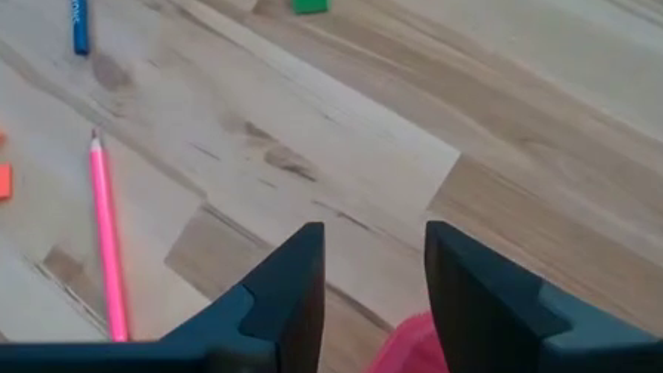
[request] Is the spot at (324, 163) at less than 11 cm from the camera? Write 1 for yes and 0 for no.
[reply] 0
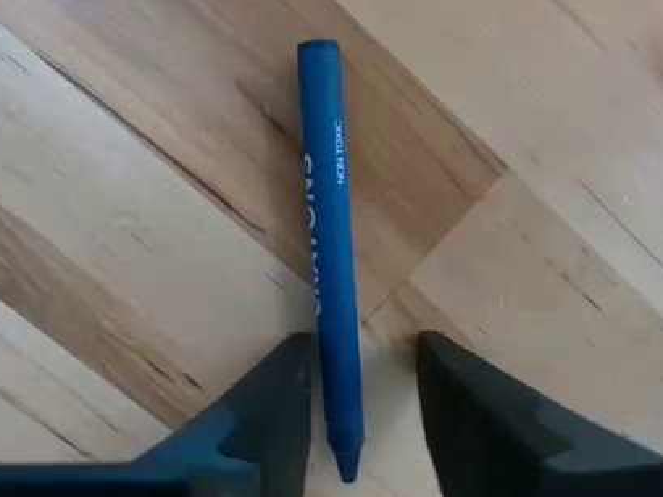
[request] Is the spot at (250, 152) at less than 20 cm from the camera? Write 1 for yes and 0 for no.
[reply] 1
